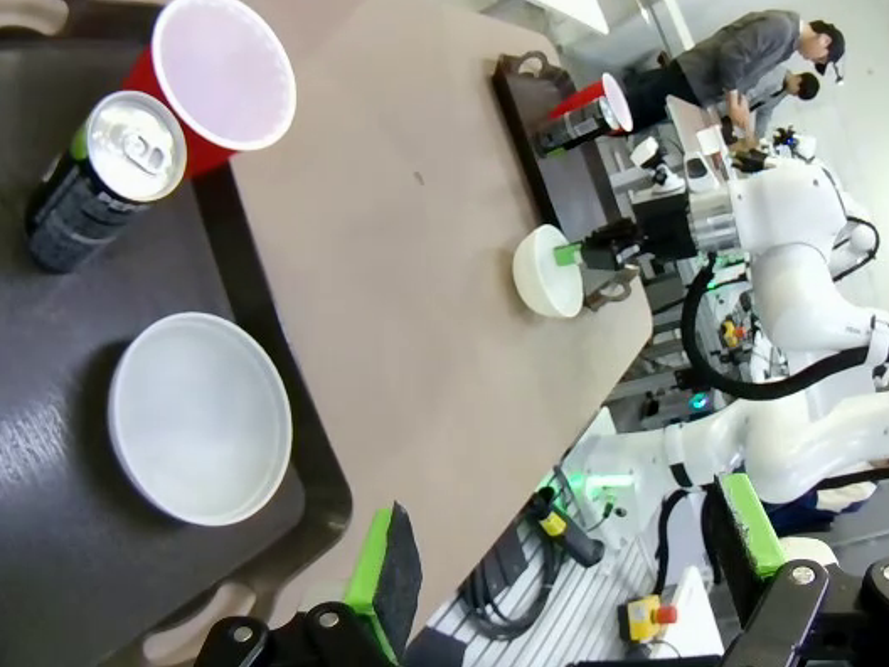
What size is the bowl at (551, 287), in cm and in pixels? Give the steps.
True size ≈ 11.1 cm
Edge pixels: (529, 235), (565, 317)
Apparent size = √((565 - 529)² + (317 - 235)²) = 90 px
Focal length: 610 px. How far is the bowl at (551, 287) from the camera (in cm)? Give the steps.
Depth = focal length × true size / apparent size = 610 × 11.1 / 90 = 75.2 cm
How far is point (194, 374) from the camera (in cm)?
33.8
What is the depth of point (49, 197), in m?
0.23
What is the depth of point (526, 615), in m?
0.84
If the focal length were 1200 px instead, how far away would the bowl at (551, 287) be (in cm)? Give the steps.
Depth = focal length × true size / apparent size = 1200 × 11.1 / 90 = 148.0 cm
